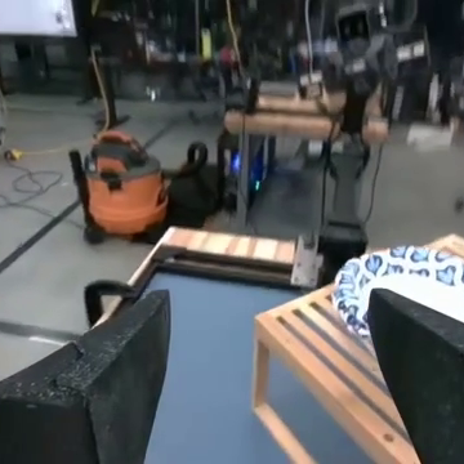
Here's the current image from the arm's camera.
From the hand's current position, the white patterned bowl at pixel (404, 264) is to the right.
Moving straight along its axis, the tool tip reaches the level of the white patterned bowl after 36.3 centimetres.
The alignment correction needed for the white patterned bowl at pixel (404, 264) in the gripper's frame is 19.5 centimetres to the right and 14.7 centimetres down.
